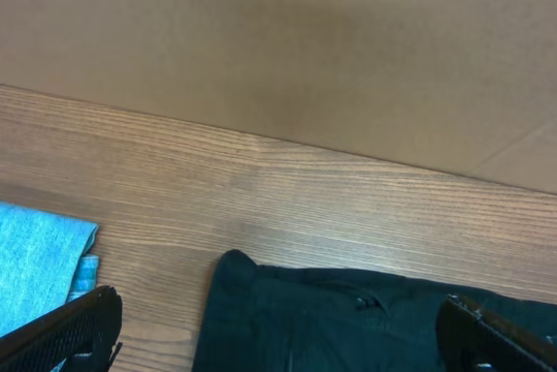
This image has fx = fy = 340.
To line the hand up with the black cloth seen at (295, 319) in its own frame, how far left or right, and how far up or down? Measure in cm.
Shift 1.5cm to the right and 21.8cm down.
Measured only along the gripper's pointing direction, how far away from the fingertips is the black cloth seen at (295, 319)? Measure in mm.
193mm from the fingertips.
